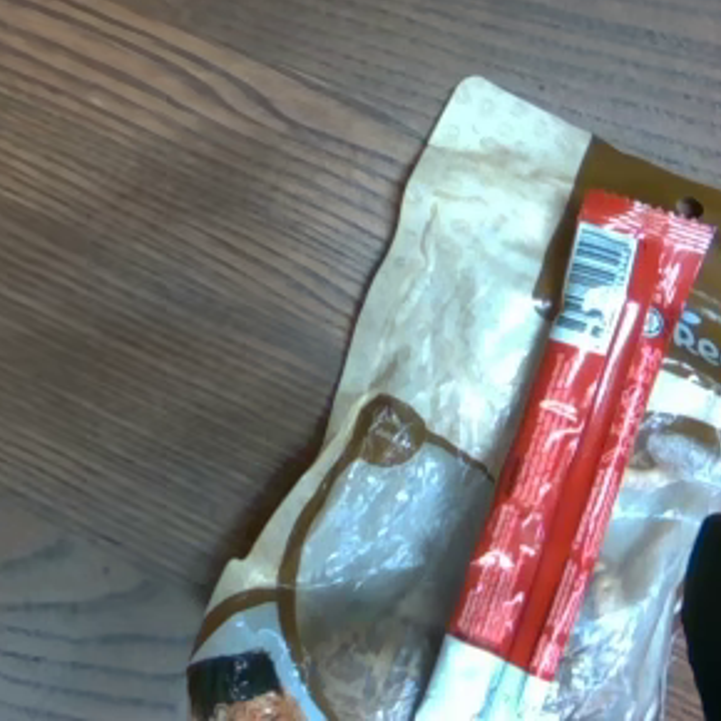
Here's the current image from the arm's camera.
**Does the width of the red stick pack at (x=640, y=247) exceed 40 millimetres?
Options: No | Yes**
No

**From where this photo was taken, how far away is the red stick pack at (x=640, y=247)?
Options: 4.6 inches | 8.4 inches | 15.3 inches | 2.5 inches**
8.4 inches

